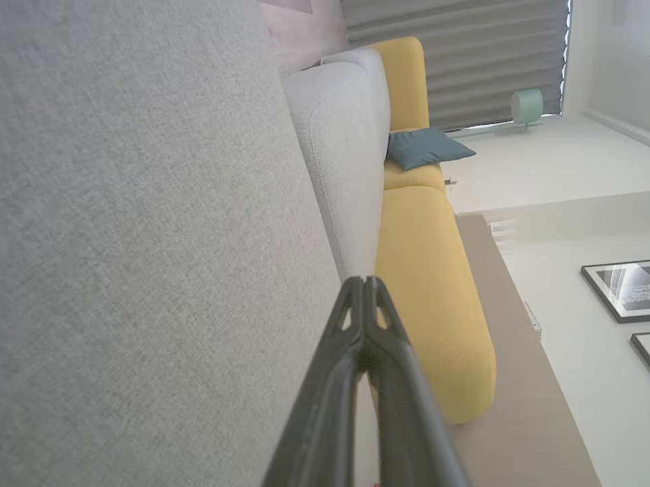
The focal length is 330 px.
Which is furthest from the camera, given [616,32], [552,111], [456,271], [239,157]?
[552,111]

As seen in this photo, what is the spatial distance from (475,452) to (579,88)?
380.3 cm

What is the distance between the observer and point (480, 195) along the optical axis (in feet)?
6.92

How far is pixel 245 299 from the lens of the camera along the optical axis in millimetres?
241

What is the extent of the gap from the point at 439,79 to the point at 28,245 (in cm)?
385.5

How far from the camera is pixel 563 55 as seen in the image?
3.00 m

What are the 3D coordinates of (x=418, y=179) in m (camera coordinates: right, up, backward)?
(0.508, 0.347, -1.763)

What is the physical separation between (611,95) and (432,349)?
3.48 m

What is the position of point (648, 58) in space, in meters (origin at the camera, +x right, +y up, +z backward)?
(2.515, 1.463, -2.261)

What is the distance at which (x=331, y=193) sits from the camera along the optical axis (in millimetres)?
663

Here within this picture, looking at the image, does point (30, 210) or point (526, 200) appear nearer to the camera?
point (30, 210)

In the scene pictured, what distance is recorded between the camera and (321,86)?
31.85 inches

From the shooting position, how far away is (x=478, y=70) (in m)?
3.22

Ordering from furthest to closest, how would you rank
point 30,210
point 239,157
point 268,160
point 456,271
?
1. point 456,271
2. point 268,160
3. point 239,157
4. point 30,210

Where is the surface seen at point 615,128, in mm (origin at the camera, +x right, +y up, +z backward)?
(2516, 1010, -2584)

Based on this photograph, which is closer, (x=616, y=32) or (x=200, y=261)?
(x=200, y=261)

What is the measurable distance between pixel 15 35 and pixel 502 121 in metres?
4.06

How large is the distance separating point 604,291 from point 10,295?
2.01m

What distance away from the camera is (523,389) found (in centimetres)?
94.9

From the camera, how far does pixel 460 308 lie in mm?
899

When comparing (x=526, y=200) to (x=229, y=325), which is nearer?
(x=229, y=325)

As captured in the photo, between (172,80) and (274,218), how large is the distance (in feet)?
0.42

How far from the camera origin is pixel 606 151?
2271mm
